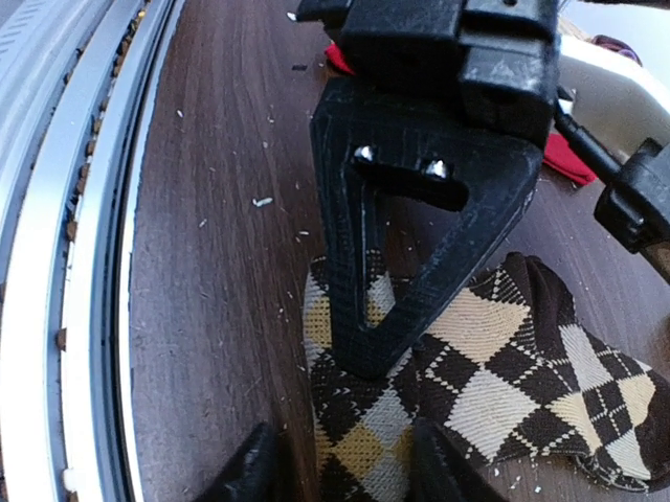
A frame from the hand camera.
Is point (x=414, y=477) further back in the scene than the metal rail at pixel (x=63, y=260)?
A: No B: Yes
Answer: A
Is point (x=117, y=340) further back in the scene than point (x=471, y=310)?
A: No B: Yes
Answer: A
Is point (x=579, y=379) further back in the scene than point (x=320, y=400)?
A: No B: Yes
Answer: B
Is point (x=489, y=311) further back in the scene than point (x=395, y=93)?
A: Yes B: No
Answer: A
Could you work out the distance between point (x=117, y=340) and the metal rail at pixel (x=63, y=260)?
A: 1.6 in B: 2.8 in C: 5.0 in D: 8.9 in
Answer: A
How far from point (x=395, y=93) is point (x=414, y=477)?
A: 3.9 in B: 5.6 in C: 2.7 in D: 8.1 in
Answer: A
